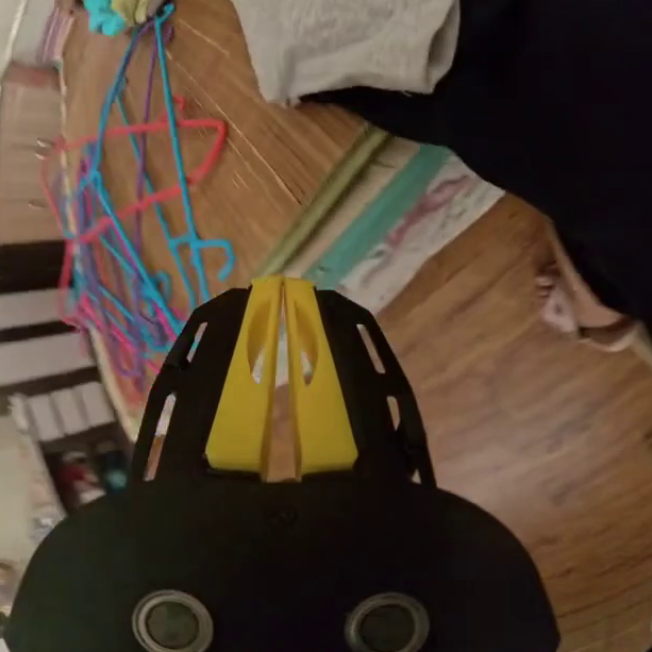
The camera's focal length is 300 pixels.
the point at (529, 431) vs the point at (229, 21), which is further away The point at (529, 431)
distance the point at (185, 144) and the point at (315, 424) Approx. 27.5 cm
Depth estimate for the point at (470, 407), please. Approx. 70.1 cm
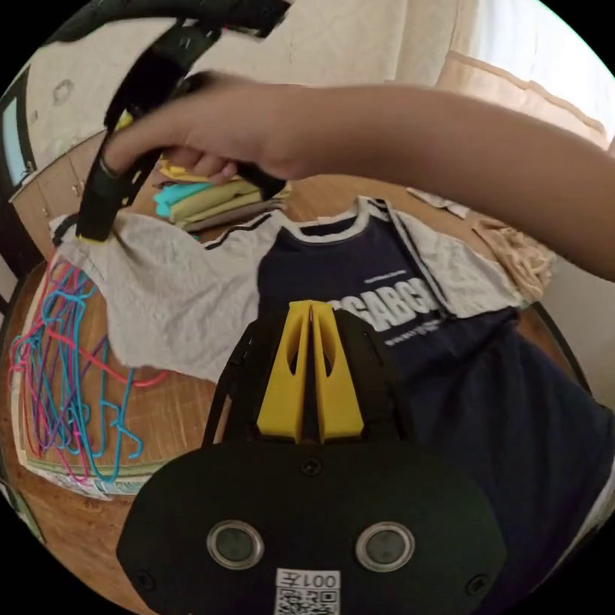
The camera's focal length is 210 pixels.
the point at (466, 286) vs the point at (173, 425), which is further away The point at (466, 286)
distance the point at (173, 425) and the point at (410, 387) Approx. 28.5 cm
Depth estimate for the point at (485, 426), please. Approx. 17.2 cm
